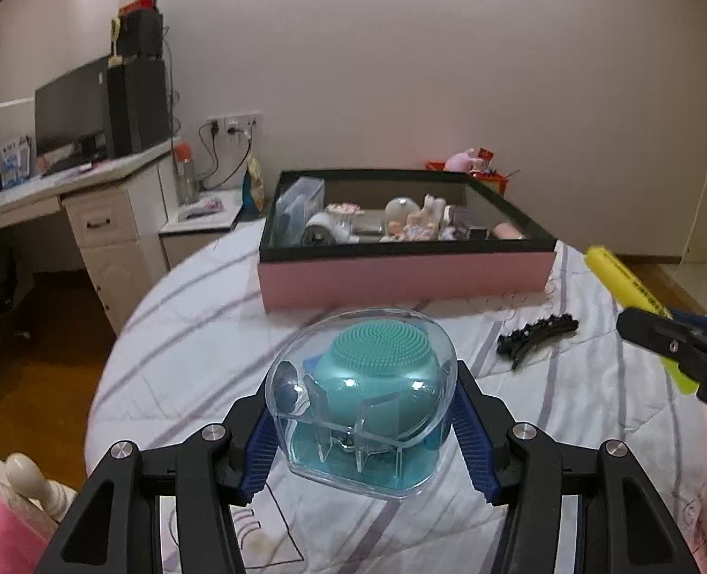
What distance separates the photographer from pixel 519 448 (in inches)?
2.58

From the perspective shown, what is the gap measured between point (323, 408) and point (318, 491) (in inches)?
3.80

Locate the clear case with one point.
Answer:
(363, 401)

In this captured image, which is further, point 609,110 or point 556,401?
point 609,110

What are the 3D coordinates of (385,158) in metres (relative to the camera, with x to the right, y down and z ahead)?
(0.138, -0.566, 1.377)

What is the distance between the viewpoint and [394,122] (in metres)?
1.290

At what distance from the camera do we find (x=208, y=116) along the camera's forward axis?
1.179m

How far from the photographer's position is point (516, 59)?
1.127 m

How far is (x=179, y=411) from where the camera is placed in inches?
7.01

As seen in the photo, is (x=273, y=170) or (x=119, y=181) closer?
(x=119, y=181)

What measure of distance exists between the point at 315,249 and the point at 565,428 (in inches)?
8.77

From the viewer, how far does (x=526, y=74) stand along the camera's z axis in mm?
1171

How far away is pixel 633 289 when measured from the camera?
0.413 ft

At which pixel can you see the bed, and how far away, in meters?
[170,337], 0.233 meters

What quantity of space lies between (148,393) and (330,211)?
0.911 feet

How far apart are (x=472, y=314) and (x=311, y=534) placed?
215mm

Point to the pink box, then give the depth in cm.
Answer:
(406, 273), 27.1 cm

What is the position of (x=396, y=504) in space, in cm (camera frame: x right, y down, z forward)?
(2.1, 11.0, 14.0)

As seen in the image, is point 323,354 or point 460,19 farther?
point 460,19

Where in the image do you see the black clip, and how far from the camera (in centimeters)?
(537, 334), 23.4 centimeters

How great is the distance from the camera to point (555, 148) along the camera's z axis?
1.388 m
